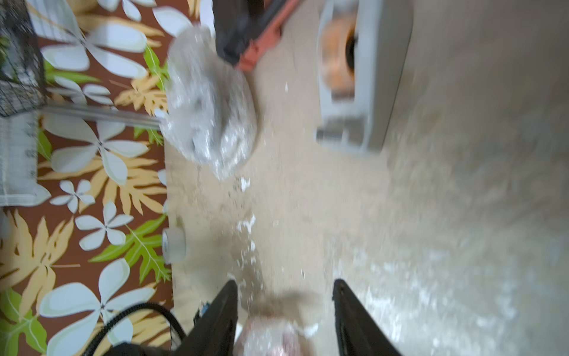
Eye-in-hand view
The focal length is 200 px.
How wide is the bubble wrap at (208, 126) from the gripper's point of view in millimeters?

151

